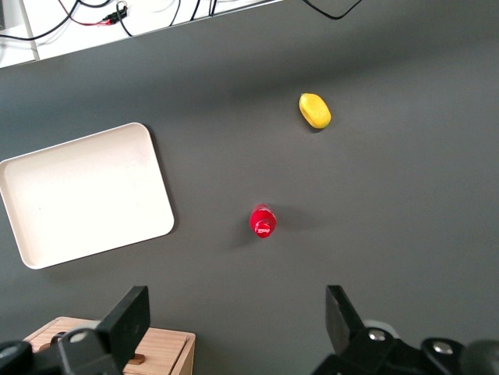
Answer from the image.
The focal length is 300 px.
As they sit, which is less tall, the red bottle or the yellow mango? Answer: yellow mango
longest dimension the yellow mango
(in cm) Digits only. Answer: 8
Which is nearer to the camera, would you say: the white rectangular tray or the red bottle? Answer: red bottle
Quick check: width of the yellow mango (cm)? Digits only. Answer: 5
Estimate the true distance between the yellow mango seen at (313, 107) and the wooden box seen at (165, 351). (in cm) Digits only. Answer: 61
